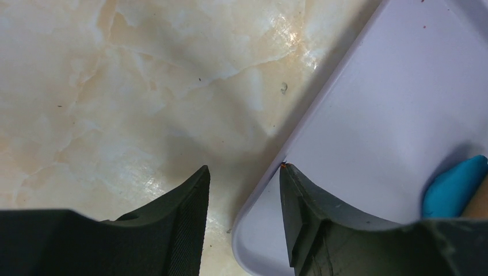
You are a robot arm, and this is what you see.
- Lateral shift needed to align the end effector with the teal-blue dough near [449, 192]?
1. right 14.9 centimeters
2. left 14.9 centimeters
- 1
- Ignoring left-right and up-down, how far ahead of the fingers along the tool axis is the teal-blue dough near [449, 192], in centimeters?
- 0.5 centimeters
